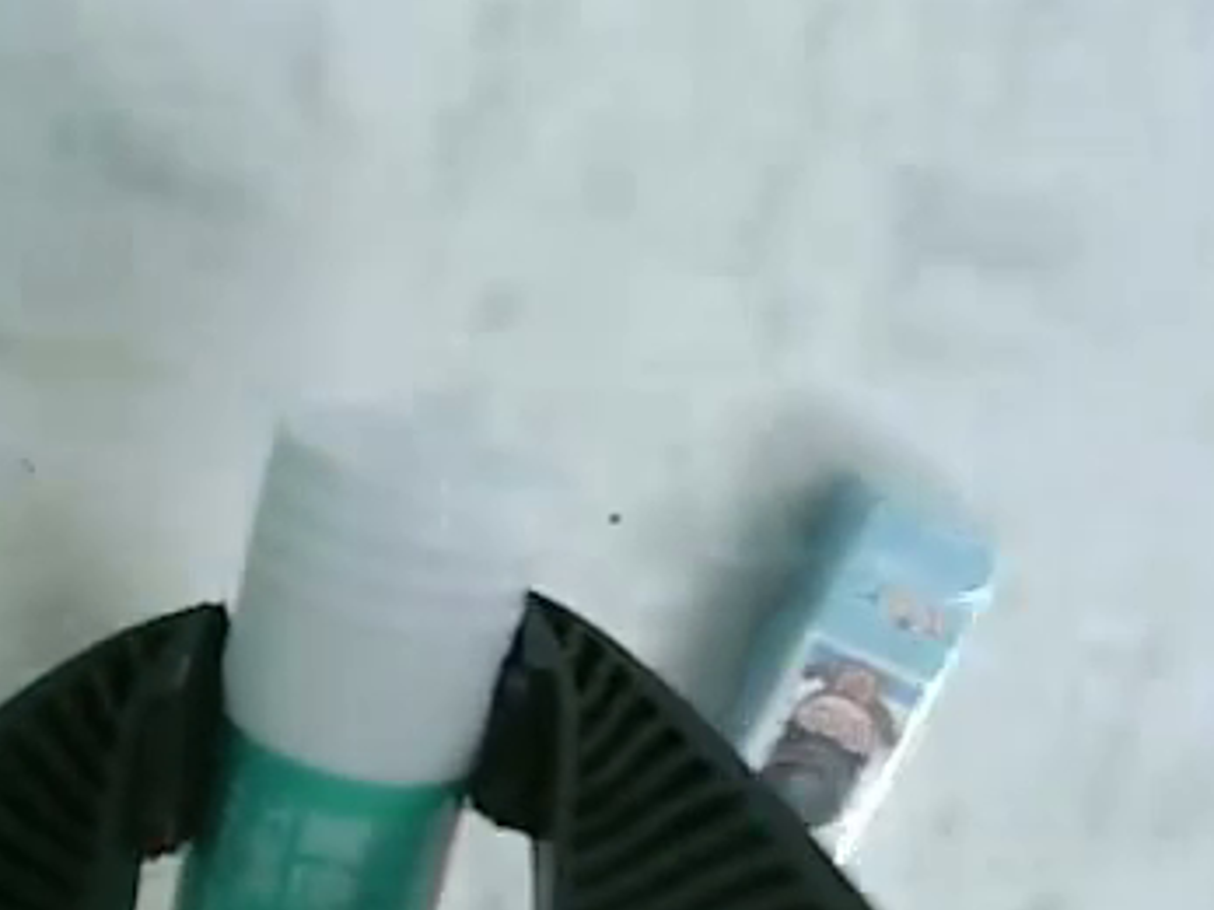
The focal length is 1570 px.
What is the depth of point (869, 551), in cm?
15.8
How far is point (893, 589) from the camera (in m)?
0.16
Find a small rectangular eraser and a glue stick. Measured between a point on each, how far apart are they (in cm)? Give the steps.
Small rectangular eraser: at (855, 663), depth: about 15.9 cm
Glue stick: at (348, 600), depth: about 12.2 cm
Offset in the image plane: about 5.1 cm
Depth offset = 15.9 - 12.2 = 3.7 cm
Straight-line distance = sqrt(offset in the image plane^2 + depth offset^2) = sqrt(5.1^2 + 3.7^2) = 6.3 cm
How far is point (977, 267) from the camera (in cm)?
16.7
